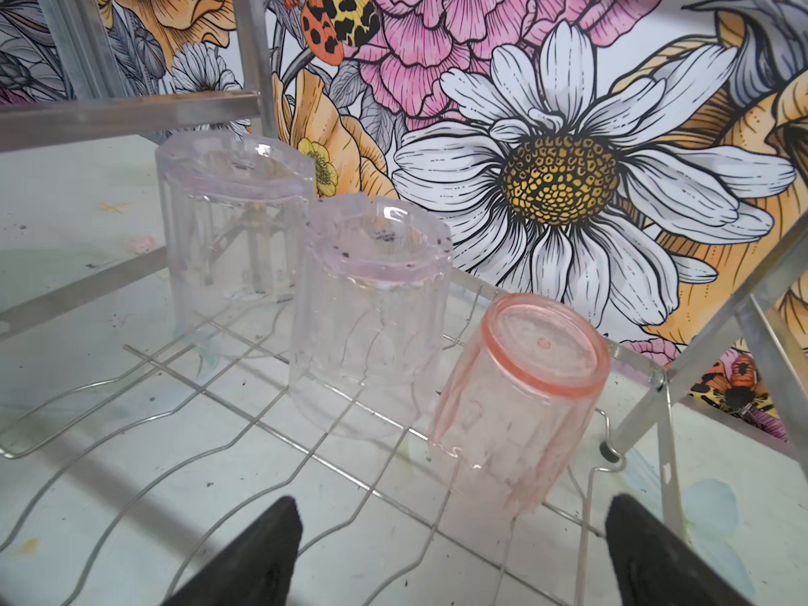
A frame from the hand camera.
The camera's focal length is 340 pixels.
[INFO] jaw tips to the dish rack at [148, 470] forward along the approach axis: 7 cm
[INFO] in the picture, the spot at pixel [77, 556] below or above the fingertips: below
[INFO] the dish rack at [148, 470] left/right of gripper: left
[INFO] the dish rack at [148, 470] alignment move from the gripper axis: left 17 cm and down 7 cm
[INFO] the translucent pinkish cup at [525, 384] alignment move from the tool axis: right 3 cm and up 1 cm
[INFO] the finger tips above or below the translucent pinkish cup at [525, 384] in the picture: below
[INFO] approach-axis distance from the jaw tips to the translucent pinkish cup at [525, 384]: 4 cm
